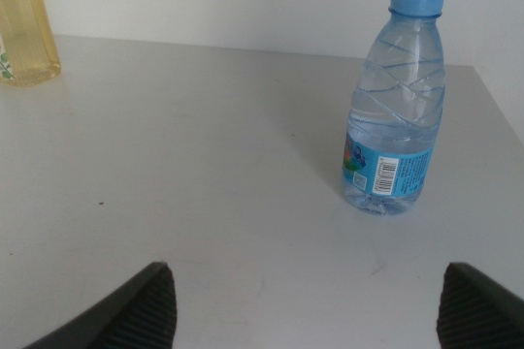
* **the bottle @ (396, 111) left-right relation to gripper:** Right.
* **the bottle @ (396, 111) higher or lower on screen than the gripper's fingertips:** Higher.
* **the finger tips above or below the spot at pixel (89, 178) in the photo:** Below.
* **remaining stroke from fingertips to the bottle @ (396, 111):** 18.3 cm.
